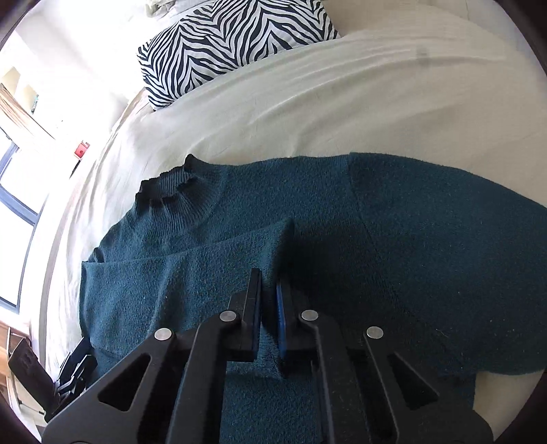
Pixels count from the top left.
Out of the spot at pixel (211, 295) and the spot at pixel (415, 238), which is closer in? spot at pixel (415, 238)
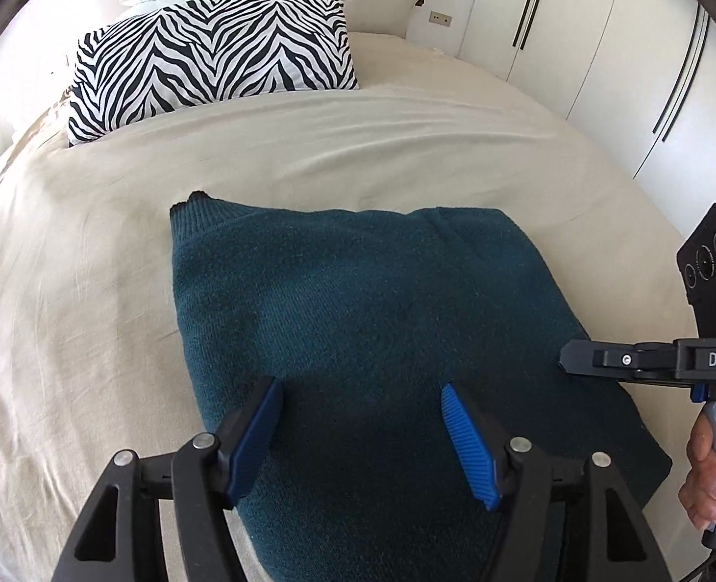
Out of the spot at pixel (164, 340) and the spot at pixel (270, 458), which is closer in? spot at pixel (270, 458)
